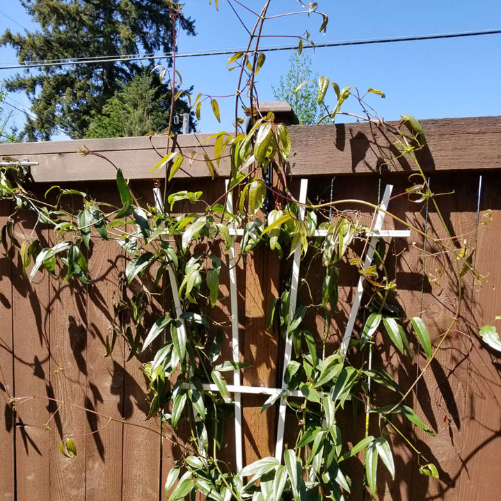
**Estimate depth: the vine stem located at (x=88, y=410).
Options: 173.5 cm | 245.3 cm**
173.5 cm

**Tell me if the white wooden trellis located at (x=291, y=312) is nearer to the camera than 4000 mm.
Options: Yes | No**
Yes

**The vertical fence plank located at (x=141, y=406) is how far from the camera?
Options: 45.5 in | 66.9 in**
66.9 in

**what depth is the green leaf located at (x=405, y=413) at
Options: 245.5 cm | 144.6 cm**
144.6 cm

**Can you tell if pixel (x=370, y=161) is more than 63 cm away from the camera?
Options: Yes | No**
Yes

